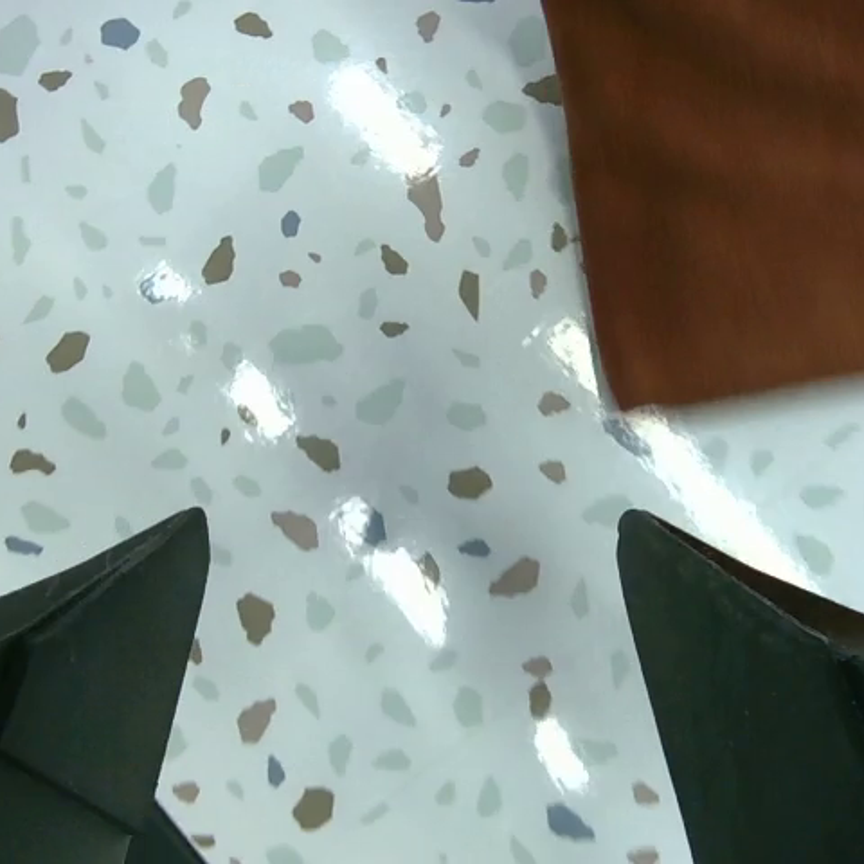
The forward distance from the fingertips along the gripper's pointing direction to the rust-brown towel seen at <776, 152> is 0.149m.
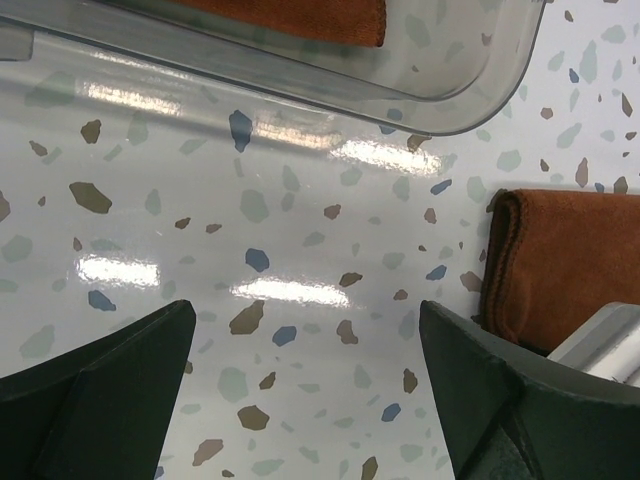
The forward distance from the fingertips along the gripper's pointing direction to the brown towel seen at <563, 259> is 0.091m.
